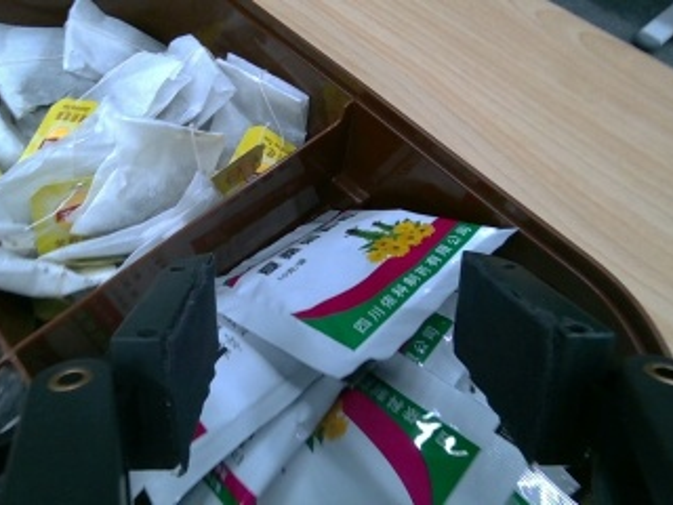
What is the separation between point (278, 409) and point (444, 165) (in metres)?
0.09

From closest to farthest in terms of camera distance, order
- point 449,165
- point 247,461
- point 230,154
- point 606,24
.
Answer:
point 247,461 < point 449,165 < point 230,154 < point 606,24

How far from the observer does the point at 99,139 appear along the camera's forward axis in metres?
0.14

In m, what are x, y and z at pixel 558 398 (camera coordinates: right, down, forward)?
(0.033, 0.022, 0.072)

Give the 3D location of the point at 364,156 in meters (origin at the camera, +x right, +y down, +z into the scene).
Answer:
(0.010, -0.034, 0.164)

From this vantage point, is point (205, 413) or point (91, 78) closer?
point (205, 413)

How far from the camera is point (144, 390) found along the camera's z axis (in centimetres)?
6.5

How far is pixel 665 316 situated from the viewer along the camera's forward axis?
195 millimetres

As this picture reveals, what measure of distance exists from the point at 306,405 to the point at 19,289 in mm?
87

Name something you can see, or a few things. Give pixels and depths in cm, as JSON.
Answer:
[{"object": "tray", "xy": [440, 190], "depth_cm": 14.7}, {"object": "white sachet", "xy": [369, 285], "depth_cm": 13.2}]

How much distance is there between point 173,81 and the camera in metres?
0.15

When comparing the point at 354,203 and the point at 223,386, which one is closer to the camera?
the point at 223,386

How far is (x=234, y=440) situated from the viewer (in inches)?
4.32

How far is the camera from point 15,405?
0.352 feet

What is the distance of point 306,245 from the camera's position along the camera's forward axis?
155mm

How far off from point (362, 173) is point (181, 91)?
70 millimetres

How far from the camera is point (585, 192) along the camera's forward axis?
8.67 inches
